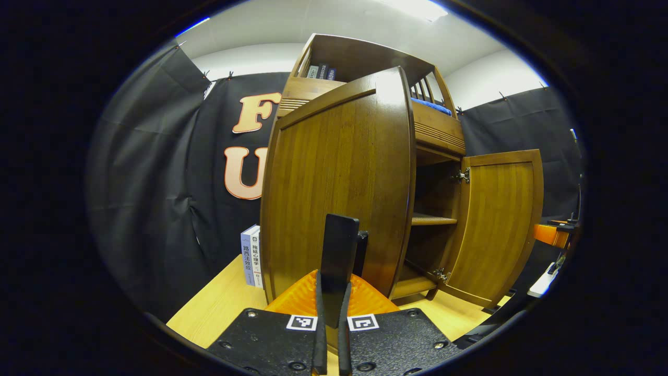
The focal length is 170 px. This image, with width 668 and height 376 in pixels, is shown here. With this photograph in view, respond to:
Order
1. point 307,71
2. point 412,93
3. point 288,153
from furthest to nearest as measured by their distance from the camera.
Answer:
point 412,93 > point 307,71 > point 288,153

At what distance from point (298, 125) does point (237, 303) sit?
0.605 metres

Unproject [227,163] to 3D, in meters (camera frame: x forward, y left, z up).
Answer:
(0.820, 0.609, 0.176)

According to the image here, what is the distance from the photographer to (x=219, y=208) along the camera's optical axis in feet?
2.723

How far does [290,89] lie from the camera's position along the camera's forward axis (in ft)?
1.059

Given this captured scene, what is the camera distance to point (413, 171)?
0.403 feet

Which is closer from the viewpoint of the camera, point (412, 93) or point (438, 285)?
point (438, 285)

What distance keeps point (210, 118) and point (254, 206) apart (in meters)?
0.726

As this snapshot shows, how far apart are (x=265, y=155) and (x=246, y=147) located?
0.466ft

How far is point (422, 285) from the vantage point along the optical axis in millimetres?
440

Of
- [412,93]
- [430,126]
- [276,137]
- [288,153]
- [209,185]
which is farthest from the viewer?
[209,185]

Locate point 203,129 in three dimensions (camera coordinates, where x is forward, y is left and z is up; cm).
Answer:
(75.1, 81.1, 43.2)

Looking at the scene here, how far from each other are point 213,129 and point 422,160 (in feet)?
3.792

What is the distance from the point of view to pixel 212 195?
818mm

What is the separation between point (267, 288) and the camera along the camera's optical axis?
31.6 cm

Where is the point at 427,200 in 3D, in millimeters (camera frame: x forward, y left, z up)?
(598, -381, -45)

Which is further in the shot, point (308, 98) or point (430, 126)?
point (430, 126)

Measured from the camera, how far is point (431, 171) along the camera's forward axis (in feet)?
1.910

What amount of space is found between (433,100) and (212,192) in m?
1.288

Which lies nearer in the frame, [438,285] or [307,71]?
[438,285]

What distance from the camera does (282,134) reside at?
31.2cm

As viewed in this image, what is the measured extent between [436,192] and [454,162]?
0.150 m

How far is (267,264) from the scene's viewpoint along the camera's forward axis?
31.3 centimetres
